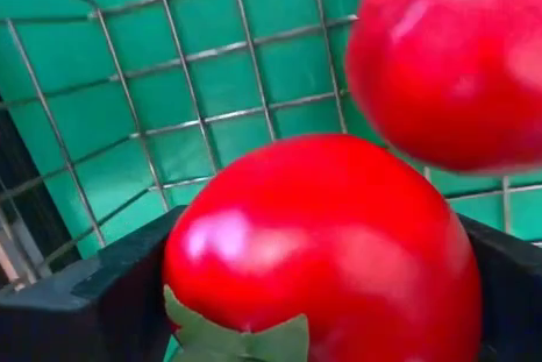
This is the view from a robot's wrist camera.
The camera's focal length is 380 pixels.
[request] Work out how far the gripper fingertips are from the red tomato at pixel (x=321, y=252).
[reply] roughly 4.7 centimetres
